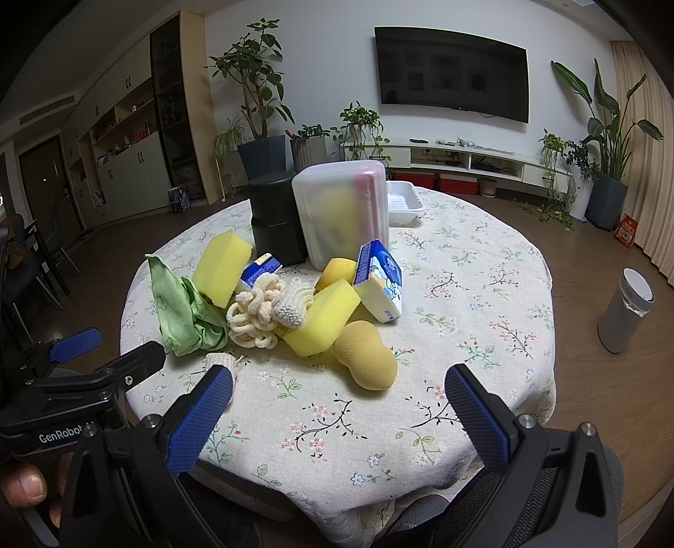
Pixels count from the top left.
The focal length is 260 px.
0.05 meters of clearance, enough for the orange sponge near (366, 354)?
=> Yes
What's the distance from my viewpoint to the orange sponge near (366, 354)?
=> About 18.1 centimeters.
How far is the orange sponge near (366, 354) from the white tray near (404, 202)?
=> My estimate is 41.0 centimeters.
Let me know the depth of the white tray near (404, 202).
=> Depth: 49.9 centimeters.
